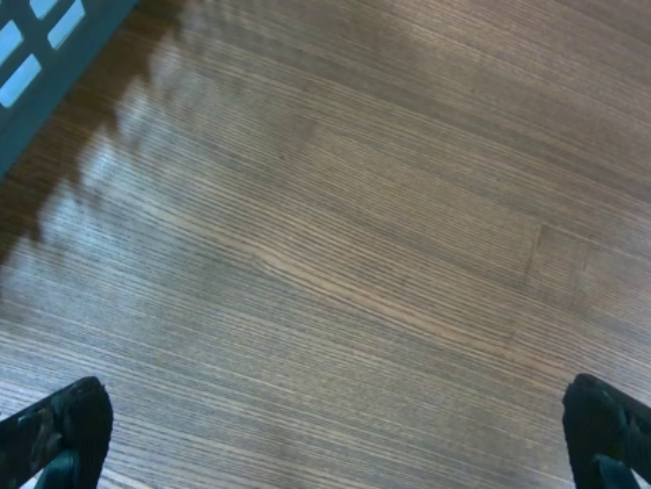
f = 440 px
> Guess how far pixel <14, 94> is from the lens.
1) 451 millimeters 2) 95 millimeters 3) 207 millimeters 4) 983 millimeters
3
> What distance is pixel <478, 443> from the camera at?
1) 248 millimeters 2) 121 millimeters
1
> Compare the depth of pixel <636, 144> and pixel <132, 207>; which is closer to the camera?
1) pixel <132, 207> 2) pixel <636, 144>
1
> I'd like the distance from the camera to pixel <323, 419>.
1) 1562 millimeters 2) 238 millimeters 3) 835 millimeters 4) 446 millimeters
2
